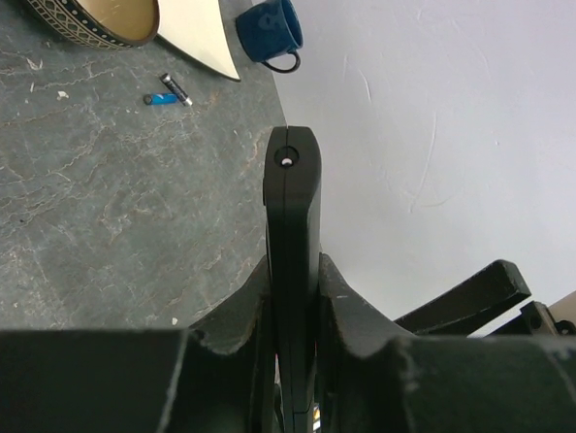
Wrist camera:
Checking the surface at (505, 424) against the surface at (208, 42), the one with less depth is the surface at (505, 424).
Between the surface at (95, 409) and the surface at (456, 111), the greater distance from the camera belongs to the surface at (456, 111).
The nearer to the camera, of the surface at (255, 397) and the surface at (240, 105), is the surface at (255, 397).
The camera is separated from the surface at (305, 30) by 73.8 cm.
